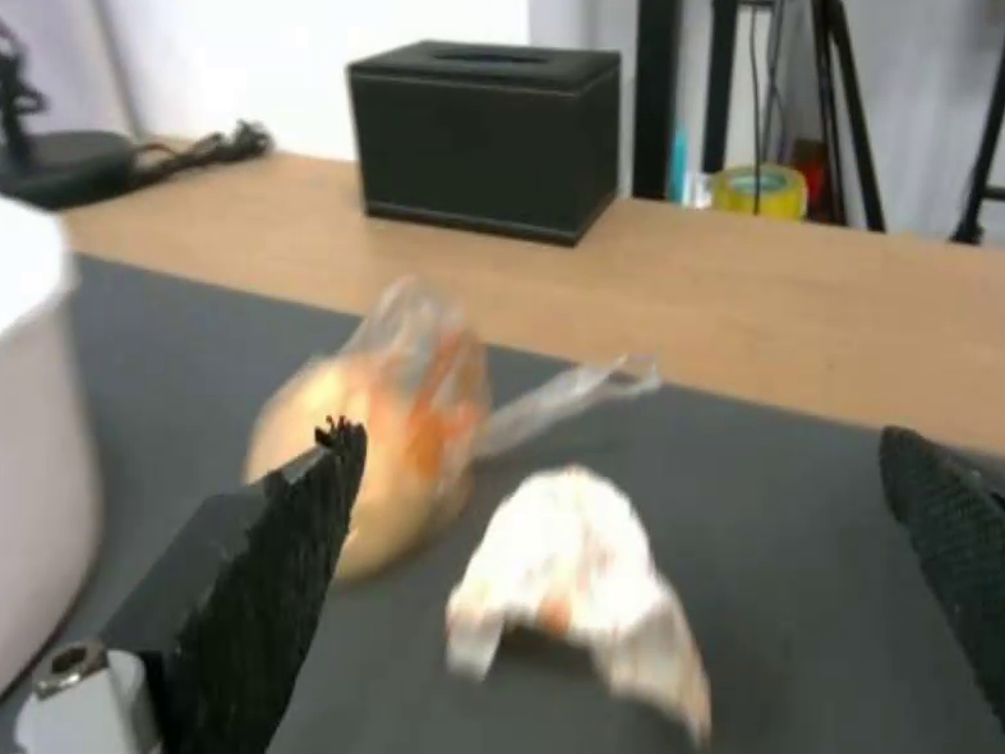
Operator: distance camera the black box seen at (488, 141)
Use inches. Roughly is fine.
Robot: That's 19 in.
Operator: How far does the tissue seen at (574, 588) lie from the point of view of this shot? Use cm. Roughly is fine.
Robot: 20 cm.
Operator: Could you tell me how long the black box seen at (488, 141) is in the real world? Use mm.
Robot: I'd put the black box seen at (488, 141) at 221 mm.
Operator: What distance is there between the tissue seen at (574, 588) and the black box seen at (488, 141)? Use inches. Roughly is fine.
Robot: ~14 in
